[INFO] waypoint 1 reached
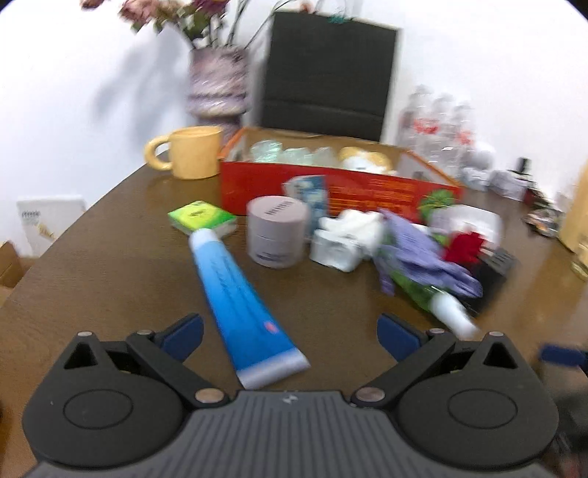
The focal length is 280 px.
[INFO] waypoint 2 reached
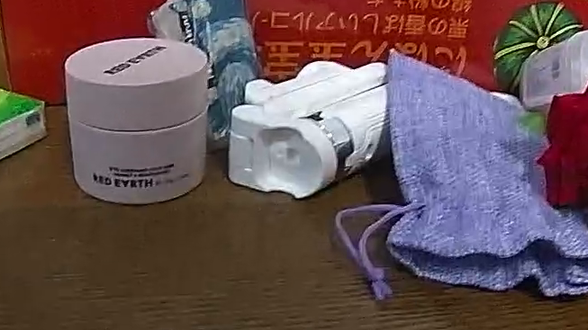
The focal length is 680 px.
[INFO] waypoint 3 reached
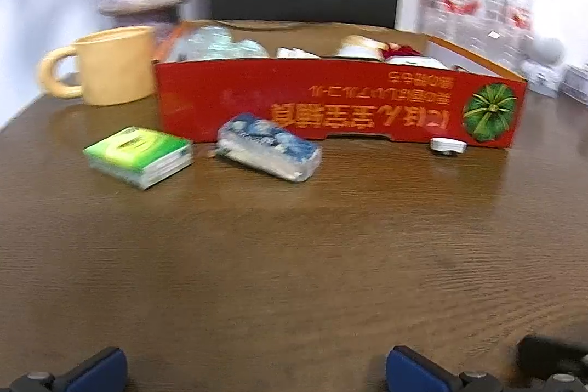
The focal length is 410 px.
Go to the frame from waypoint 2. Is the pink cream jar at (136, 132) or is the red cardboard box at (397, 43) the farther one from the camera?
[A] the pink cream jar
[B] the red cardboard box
B
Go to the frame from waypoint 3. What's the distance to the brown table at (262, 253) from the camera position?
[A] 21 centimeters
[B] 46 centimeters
A
